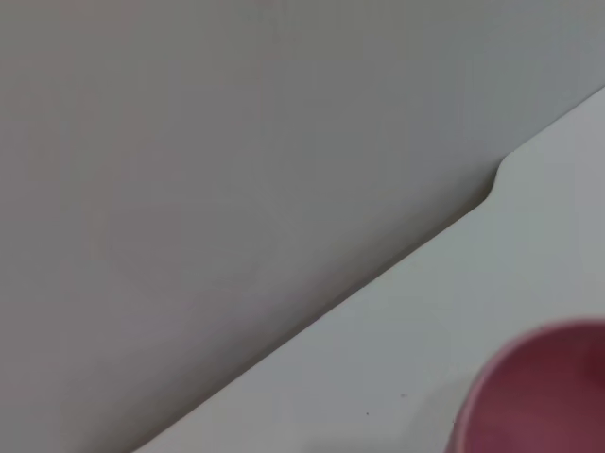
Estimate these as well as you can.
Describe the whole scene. A plain grey surface fills the upper left and meets a pale, whitish surface along a diagonal edge with a small notch towards the right. A blurry, rounded pink object pokes into the bottom right corner, and a couple of tiny dark specks lie on the pale surface near it.
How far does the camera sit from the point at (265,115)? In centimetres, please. Approx. 31.7 centimetres.
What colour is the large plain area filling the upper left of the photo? It is grey.
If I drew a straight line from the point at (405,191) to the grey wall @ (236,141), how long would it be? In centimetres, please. Approx. 16.7 centimetres.
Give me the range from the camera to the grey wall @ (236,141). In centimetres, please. Approx. 31.6 centimetres.
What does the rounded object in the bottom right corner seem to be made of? It seems to be made of smooth plastic, though the blur makes it hard to be certain.
